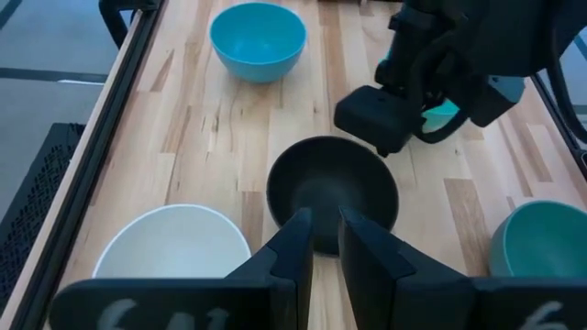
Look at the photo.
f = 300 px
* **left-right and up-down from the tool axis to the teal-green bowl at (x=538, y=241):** right 12.0 inches, down 6.5 inches
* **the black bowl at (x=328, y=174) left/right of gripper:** right
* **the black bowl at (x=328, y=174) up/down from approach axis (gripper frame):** down 3.2 inches
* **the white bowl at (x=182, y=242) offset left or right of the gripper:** left 5.6 inches
